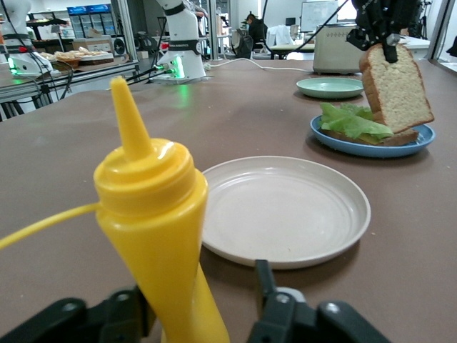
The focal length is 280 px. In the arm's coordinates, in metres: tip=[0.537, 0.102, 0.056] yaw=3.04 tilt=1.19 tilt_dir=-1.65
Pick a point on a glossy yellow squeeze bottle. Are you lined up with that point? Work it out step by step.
Glossy yellow squeeze bottle: at (151, 189)
Going straight down, the gripper lands at: (220, 335)
Gap right in the picture ≈ -0.007 m
Gap up in the picture ≈ -0.047 m, ignoring height (the point only appears above the landing spot because of the viewpoint)
Picture right, in the arm's axes = (cos(yaw), sin(yaw)) = (cos(3.04), sin(3.04)) = (-0.995, 0.101)
Picture up, in the arm's axes = (-sin(yaw), cos(yaw)) = (-0.101, -0.995)
Move = gap right · picture right + gap up · picture up = -0.007 · (-0.995, 0.101) + (-0.047) · (-0.101, -0.995) = (0.012, 0.046) m
Goal = tip + move = (0.537, 0.102) + (0.012, 0.046) = (0.549, 0.148) m
Distance to move = √(0.012² + 0.046²) = 0.048 m
Lined up (within 0.02 m)? 0.048 ≥ 0.02, so no
